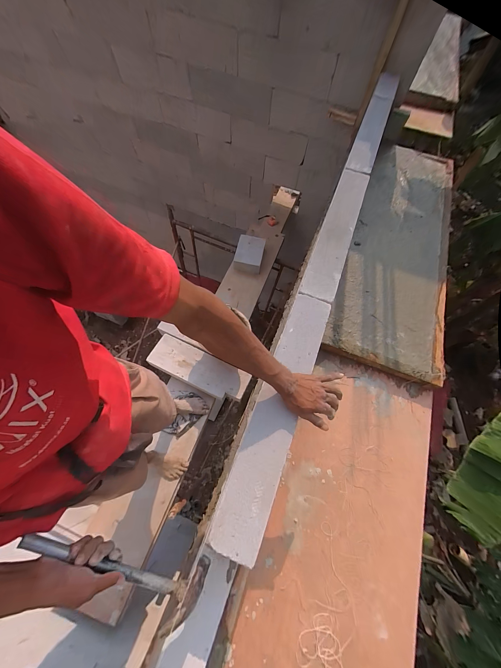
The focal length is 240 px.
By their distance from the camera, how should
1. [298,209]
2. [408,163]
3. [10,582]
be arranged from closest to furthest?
[10,582] → [408,163] → [298,209]

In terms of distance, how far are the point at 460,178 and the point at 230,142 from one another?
1.787m

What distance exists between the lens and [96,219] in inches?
7.99

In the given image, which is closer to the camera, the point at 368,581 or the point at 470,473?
the point at 368,581

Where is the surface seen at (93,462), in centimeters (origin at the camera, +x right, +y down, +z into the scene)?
(-24.7, 20.2, 37.4)

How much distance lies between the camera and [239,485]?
482 mm

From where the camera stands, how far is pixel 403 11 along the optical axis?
161.8cm

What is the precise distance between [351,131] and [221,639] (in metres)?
2.771

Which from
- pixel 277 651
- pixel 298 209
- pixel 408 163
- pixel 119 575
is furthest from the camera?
pixel 298 209

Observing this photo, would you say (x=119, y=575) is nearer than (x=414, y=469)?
Yes

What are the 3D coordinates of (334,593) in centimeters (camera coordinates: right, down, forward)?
(23.0, 70.7, 64.8)

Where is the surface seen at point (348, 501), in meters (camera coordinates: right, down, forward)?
(0.302, 0.517, 0.732)

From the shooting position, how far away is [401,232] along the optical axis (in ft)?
3.994

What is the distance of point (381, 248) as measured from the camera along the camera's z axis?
1.133 m

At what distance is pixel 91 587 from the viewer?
1.207ft

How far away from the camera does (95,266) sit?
0.213m

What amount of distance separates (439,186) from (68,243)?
1970mm

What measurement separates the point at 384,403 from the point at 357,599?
0.555 metres

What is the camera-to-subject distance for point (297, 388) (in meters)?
0.509

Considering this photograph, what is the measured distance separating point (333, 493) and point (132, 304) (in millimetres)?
813

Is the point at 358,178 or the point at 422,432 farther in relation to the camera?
the point at 358,178

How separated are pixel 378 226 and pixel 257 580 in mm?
1480

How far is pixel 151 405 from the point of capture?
0.638m
